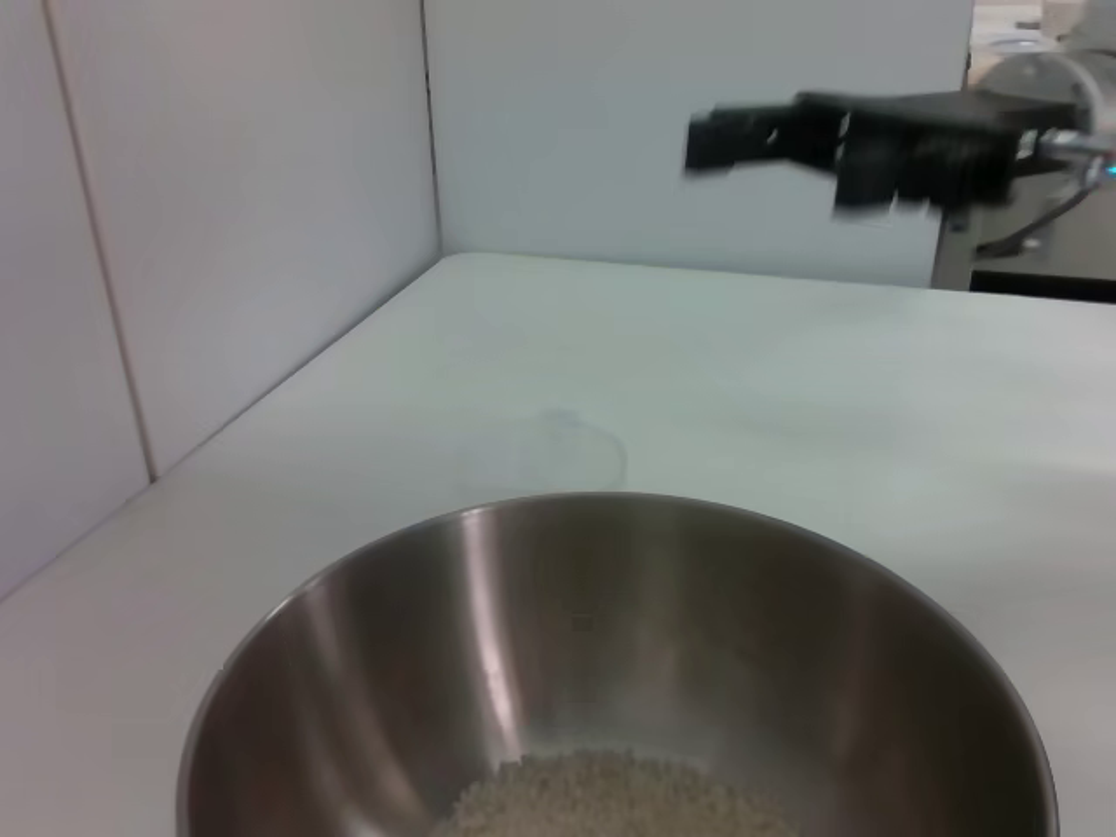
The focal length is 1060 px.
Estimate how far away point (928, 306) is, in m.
0.77
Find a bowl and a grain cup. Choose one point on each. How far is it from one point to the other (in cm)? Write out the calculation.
Bowl: pixel (609, 609), depth ≈ 40.1 cm
Grain cup: pixel (560, 445), depth ≈ 60.6 cm
Offset across the image ≈ 6.0 cm
Depth offset = 60.6 − 40.1 = 20.5 cm
Total distance = √(offset across the image² + depth offset²) = √(6.0² + 20.5²) = 21.4 cm
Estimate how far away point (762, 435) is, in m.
0.61
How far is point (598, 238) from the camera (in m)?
0.87
